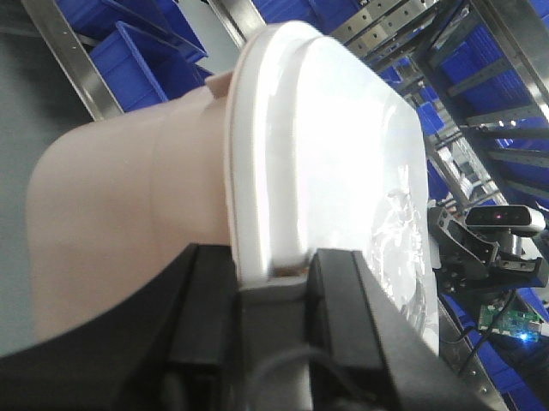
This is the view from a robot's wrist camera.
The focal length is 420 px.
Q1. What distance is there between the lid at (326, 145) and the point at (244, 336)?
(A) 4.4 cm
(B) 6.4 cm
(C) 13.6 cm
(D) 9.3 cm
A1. B

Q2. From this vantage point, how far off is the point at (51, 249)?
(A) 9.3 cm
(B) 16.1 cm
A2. B

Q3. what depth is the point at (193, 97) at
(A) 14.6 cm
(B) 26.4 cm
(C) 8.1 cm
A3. A

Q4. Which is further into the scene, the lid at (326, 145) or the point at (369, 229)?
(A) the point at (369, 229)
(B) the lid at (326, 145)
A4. A

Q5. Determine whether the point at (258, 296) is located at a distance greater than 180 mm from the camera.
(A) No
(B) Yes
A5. A

